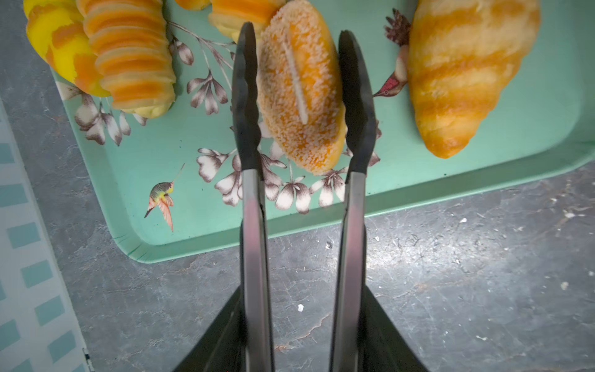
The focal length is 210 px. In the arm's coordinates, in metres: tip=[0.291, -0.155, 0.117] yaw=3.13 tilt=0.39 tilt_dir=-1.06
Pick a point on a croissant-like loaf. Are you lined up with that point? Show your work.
Croissant-like loaf: pixel (466, 73)
Going straight down, the gripper lands at: (319, 227)
Offset right in the image ≈ 0.089 m
Offset up in the image ≈ 0.105 m
Image right, in the arm's axes = (cos(yaw), sin(yaw)) = (cos(3.13), sin(3.13)) = (-1.000, 0.012)
Image up, in the arm's axes = (-sin(yaw), cos(yaw)) = (-0.012, -1.000)
Move = offset right × image right + offset up × image up = 0.089 × (-1.000, 0.012) + 0.105 × (-0.012, -1.000) = (-0.090, -0.104) m
New position = tip + move = (0.291, -0.155) + (-0.090, -0.104) = (0.201, -0.259) m
Length of the move = √((-0.090)² + (-0.104)²) = 0.138 m
Lined up (within 0.02 m)? 0.138 ≥ 0.02, so no
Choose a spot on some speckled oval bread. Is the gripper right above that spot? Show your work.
Speckled oval bread: pixel (299, 96)
Going straight down, the gripper lands at: (319, 227)
Offset right in the image ≈ -0.007 m
Offset up in the image ≈ 0.091 m
Image right, in the arm's axes = (cos(yaw), sin(yaw)) = (cos(3.13), sin(3.13)) = (-1.000, 0.012)
Image up, in the arm's axes = (-sin(yaw), cos(yaw)) = (-0.012, -1.000)
Move = offset right × image right + offset up × image up = -0.007 × (-1.000, 0.012) + 0.091 × (-0.012, -1.000) = (0.006, -0.091) m
New position = tip + move = (0.291, -0.155) + (0.006, -0.091) = (0.297, -0.246) m
Length of the move = √(0.006² + (-0.091)²) = 0.091 m
Lined up (within 0.02 m)? 0.091 ≥ 0.02, so no
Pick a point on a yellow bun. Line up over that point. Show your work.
Yellow bun: pixel (54, 48)
Going straight down, the gripper lands at: (319, 227)
Offset right in the image ≈ -0.239 m
Offset up in the image ≈ 0.147 m
Image right, in the arm's axes = (cos(yaw), sin(yaw)) = (cos(3.13), sin(3.13)) = (-1.000, 0.012)
Image up, in the arm's axes = (-sin(yaw), cos(yaw)) = (-0.012, -1.000)
Move = offset right × image right + offset up × image up = -0.239 × (-1.000, 0.012) + 0.147 × (-0.012, -1.000) = (0.237, -0.150) m
New position = tip + move = (0.291, -0.155) + (0.237, -0.150) = (0.528, -0.305) m
Length of the move = √(0.237² + (-0.150)²) = 0.280 m
Already lined up (within 0.02 m)? 0.280 ≥ 0.02, so no
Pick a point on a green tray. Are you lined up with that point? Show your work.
Green tray: pixel (193, 199)
Going straight down, the gripper lands at: (319, 227)
Offset right in the image ≈ -0.138 m
Offset up in the image ≈ 0.014 m
Image right, in the arm's axes = (cos(yaw), sin(yaw)) = (cos(3.13), sin(3.13)) = (-1.000, 0.012)
Image up, in the arm's axes = (-sin(yaw), cos(yaw)) = (-0.012, -1.000)
Move = offset right × image right + offset up × image up = -0.138 × (-1.000, 0.012) + 0.014 × (-0.012, -1.000) = (0.138, -0.016) m
New position = tip + move = (0.291, -0.155) + (0.138, -0.016) = (0.429, -0.171) m
Length of the move = √(0.138² + (-0.016)²) = 0.139 m
Lined up (within 0.02 m)? 0.139 ≥ 0.02, so no
